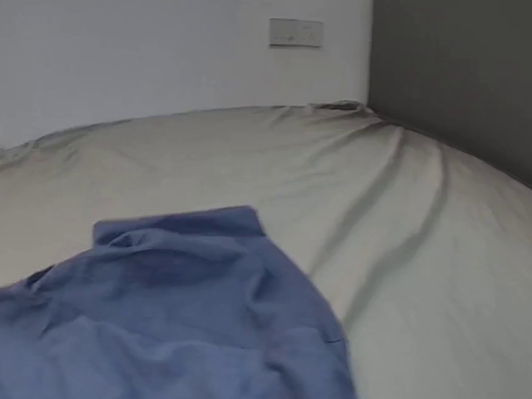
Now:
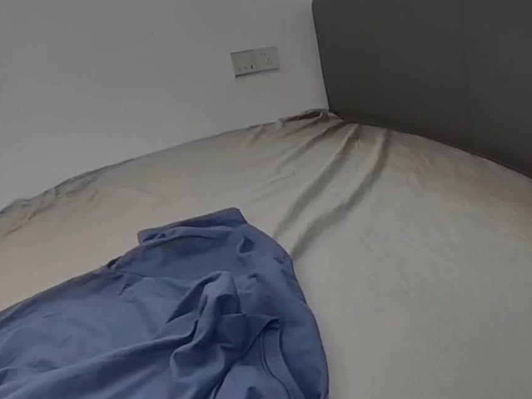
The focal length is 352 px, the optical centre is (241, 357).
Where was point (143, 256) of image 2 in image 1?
[86, 274]
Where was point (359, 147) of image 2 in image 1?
[411, 154]
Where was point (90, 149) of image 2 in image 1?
[84, 102]
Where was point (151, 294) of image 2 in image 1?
[83, 359]
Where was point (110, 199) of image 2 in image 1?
[87, 163]
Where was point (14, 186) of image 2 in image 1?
out of view
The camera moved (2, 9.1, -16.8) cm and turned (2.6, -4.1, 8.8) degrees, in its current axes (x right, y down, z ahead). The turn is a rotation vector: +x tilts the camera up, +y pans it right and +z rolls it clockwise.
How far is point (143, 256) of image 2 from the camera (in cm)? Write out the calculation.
Match in image 1: (86, 274)
Lens distortion: too large to triangulate
Depth ≈ 40.4 cm
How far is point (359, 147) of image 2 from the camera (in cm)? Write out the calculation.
Match in image 1: (411, 154)
Lens distortion: too large to triangulate
Depth ≈ 69.2 cm
